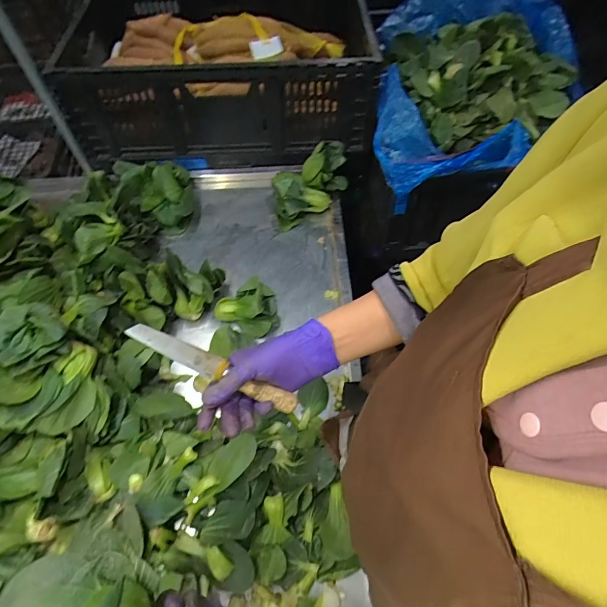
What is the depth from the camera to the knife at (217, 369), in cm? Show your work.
Opposite edges: (128, 328), (295, 410)
True size parallel to the image plane ≈ 21.1 cm
Size in pixels = √((295 - 128)² + (410 - 328)²) = 186 px
Focal length ≈ 400 px
Depth = focal length × true size / size in pixels = 400 × 21.1 / 186 = 45.4 cm
